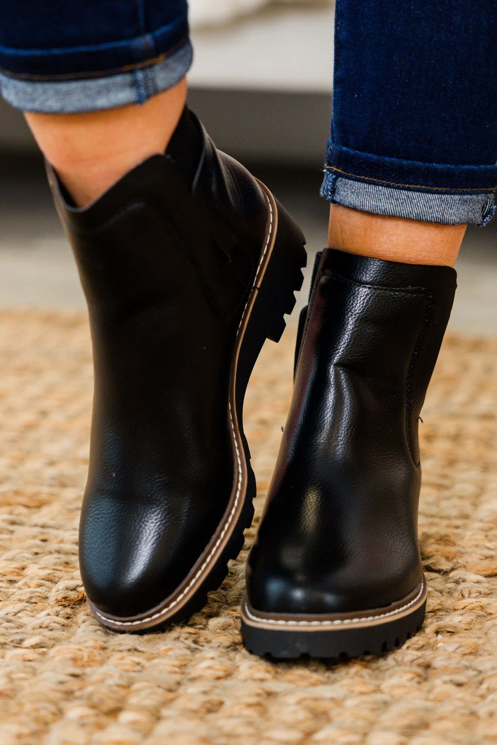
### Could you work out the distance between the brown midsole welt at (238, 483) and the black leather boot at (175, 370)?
Roughly 7.3 centimetres

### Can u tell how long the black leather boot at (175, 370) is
Roughly 25.2 centimetres

